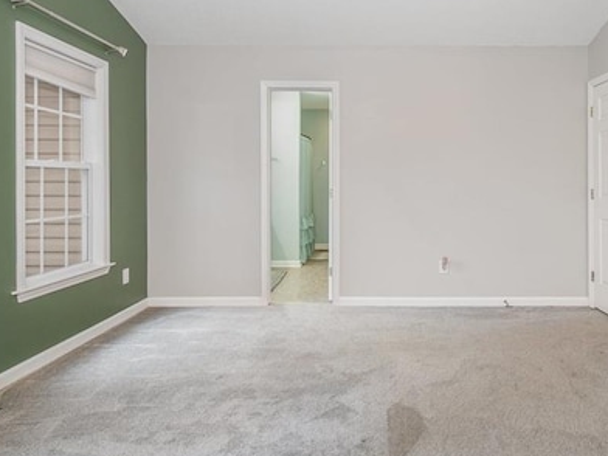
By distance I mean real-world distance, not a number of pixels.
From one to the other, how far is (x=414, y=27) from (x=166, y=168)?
2616 mm

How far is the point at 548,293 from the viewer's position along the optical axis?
376cm

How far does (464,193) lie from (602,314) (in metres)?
1.59

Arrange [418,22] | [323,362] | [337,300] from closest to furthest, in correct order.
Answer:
[323,362] → [418,22] → [337,300]

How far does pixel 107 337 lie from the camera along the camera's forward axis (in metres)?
3.63

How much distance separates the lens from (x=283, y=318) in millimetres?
3851

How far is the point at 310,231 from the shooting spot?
6935 millimetres

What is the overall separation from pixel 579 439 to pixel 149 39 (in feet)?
14.4

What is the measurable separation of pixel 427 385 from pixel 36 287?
2457 millimetres

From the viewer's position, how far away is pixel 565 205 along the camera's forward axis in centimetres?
366

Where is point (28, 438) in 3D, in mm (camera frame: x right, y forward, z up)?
(-1208, 2294, -933)

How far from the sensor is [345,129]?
3937 mm

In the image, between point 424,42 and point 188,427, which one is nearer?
point 188,427

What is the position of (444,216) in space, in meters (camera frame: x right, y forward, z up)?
(1.33, 3.88, 0.11)

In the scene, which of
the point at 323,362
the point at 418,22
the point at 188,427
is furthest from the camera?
the point at 418,22

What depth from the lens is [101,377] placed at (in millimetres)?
2901

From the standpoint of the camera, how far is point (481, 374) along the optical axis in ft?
8.37

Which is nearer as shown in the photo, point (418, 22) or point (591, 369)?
point (591, 369)

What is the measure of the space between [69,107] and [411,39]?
9.30ft

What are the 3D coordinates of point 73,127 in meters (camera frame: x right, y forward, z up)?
(-1.72, 3.59, 0.79)

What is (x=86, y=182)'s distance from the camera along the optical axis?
12.1ft

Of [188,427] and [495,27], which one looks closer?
[188,427]

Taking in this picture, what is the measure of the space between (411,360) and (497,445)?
0.97 meters
